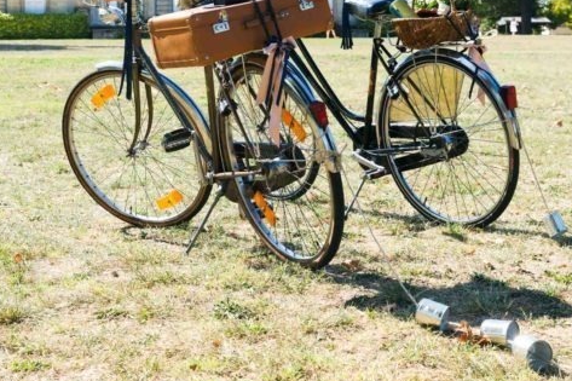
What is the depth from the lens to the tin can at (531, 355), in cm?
290.2
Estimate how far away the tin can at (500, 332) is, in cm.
308.8
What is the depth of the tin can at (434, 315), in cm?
329.1
